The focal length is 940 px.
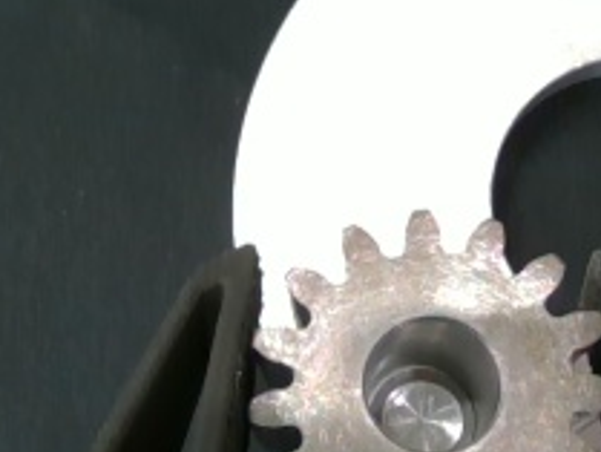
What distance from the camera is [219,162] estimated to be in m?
0.169

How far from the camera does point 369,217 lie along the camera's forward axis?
157mm

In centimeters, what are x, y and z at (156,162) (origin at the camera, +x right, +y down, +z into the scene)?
(-2.5, -1.1, 17.0)

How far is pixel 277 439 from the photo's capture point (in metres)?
0.105

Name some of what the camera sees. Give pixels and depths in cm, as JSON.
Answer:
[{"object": "white carrier disc", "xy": [372, 82], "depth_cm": 16.2}]

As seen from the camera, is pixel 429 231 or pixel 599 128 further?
pixel 599 128

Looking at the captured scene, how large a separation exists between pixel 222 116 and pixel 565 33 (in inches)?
2.42

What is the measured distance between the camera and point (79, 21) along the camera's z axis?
17.7cm

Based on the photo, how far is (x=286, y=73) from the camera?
0.164 meters

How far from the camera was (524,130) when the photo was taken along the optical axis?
16.5 cm

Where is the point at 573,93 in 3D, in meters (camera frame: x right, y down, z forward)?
(0.049, -0.023, 0.166)

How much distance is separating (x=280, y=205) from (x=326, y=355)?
0.060 m

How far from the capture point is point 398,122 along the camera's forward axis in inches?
6.32

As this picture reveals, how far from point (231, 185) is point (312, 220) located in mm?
18

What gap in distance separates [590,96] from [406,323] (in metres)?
0.080

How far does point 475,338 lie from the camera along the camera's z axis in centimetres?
10.4

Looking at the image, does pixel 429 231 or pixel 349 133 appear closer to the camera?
pixel 429 231
